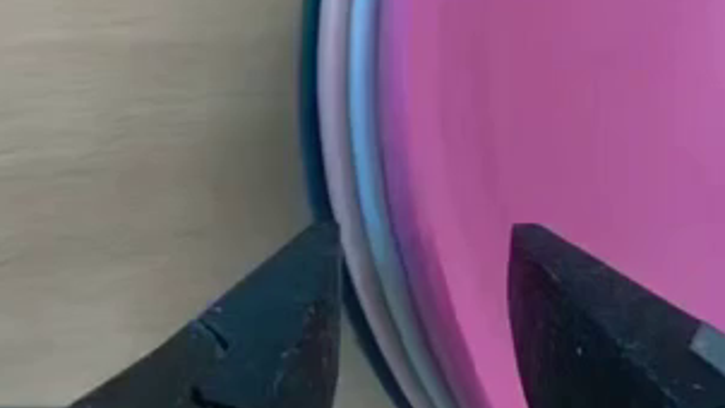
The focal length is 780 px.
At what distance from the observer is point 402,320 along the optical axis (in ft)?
0.394

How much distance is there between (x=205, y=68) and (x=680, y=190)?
113 mm

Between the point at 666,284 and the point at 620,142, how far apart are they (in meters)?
0.034

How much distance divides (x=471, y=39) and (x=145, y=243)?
0.074 m

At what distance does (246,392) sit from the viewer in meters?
0.062

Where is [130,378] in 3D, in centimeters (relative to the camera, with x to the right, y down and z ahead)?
(-1.9, 1.4, 6.5)

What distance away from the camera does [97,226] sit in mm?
142

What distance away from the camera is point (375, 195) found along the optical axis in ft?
0.384

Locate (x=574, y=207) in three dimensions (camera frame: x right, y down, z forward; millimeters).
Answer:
(46, 1, 169)

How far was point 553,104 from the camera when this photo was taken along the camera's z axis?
165 mm

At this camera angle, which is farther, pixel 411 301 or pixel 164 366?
pixel 411 301

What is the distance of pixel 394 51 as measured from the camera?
4.44 inches

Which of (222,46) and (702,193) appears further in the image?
(702,193)

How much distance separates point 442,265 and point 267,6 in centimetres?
6.9

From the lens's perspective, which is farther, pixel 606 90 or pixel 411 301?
pixel 606 90

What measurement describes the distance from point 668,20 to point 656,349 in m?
0.130

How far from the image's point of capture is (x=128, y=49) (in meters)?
0.142

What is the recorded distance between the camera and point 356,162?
0.389ft

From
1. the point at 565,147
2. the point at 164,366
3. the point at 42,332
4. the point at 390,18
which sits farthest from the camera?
the point at 565,147

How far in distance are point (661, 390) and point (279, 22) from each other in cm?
11.2

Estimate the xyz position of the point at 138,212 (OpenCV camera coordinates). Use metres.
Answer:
(-0.042, 0.001, 0.145)

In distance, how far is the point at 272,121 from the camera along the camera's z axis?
156mm

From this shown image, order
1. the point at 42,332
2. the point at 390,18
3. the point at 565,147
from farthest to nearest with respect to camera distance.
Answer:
the point at 565,147 → the point at 42,332 → the point at 390,18
